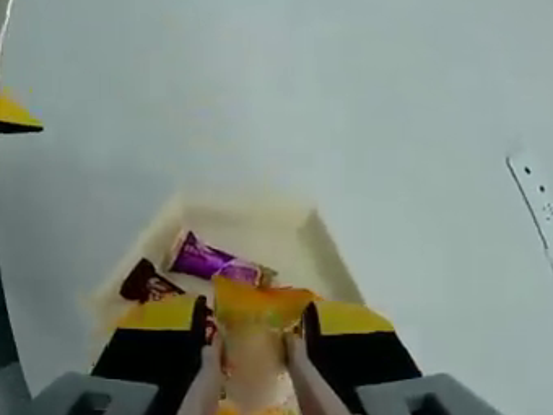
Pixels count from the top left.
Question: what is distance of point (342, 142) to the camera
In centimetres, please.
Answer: 33.6 centimetres.

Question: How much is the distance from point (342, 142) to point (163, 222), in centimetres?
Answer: 18.8 centimetres.

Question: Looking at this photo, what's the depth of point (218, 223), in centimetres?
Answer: 29.0 centimetres.

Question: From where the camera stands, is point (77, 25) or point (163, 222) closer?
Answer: Point (163, 222).

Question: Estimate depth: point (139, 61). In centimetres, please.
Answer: 34.1 centimetres.

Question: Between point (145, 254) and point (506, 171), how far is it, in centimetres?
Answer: 40.0 centimetres.

